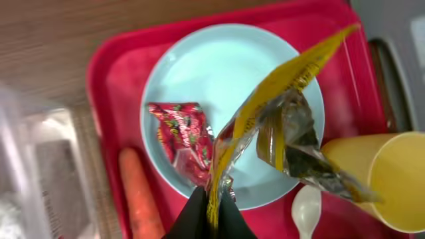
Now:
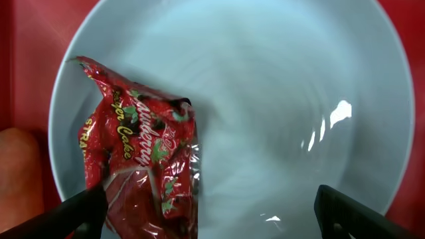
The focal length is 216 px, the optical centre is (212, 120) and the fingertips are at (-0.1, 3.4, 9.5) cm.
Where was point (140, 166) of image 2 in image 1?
[186, 148]
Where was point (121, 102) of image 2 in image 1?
[167, 119]
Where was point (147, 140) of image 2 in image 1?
[184, 133]
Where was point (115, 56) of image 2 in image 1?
[161, 95]
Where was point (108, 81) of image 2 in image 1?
[160, 110]
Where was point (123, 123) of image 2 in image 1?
[172, 127]
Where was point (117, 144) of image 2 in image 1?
[173, 138]
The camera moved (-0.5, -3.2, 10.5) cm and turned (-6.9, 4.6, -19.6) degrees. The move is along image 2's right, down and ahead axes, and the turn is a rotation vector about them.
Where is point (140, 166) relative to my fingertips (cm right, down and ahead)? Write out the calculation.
In image 1: (186, 148)
Lens distortion: small
Corrected for the turn = (186, 148) rotated by (6.9, -4.6, 19.6) degrees = (165, 109)
Shift in y = 109 - 166 = -57 px
Pixels from centre = 109 - 120 = -11 px
Depth = (focal length * move down - pixels from centre * move ahead) / shift = (216 * (-3.2) - (-11) * 10.5) / (-57) = (-691.2 - (-115.5)) / (-57) = -575.7 / (-57) = 10.1 cm
Right of the camera = (x - centre x) * depth / focal length = (140 - 212) * 10.1 / 216 = -3.4 cm
Down from the camera = (y - centre y) * depth / focal length = (166 - 120) * 10.1 / 216 = 2.2 cm
Offset = (right, down, depth) - fingertips = (-3.4, 2.2, 10.1) - (-0.1, 3.4, 9.5) = (-3.3, -1.2, 0.6) cm
Between the fingers? maybe
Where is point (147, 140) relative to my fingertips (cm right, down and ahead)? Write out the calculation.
In image 1: (184, 133)
Lens distortion: small
Corrected for the turn = (184, 133) rotated by (6.9, -4.6, 19.6) degrees = (168, 94)
Shift in y = 94 - 140 = -46 px
Pixels from centre = 94 - 120 = -26 px
Depth = (focal length * move down - pixels from centre * move ahead) / shift = (216 * (-3.2) - (-26) * 10.5) / (-46) = (-691.2 - (-273)) / (-46) = -418.2 / (-46) = 9.1 cm
Right of the camera = (x - centre x) * depth / focal length = (147 - 212) * 9.1 / 216 = -2.7 cm
Down from the camera = (y - centre y) * depth / focal length = (140 - 120) * 9.1 / 216 = 0.8 cm
Offset = (right, down, depth) - fingertips = (-2.7, 0.8, 9.1) - (-0.1, 3.4, 9.5) = (-2.6, -2.6, -0.4) cm
Between the fingers? no
